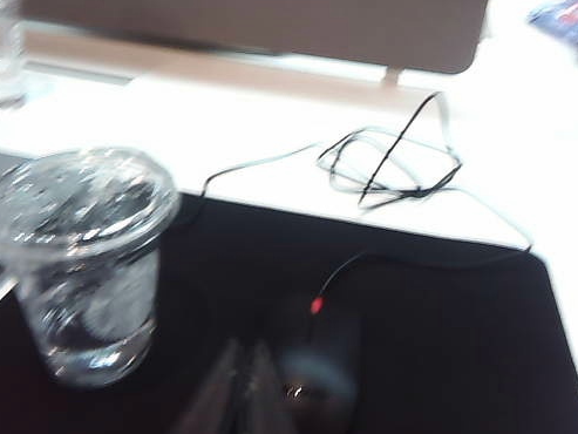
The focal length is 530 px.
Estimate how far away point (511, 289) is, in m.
0.385
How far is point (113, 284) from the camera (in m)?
0.261
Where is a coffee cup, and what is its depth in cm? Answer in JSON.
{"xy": [82, 264], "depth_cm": 24.0}
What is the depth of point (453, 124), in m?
0.632
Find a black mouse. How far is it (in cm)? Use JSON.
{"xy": [317, 364], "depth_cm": 28.1}
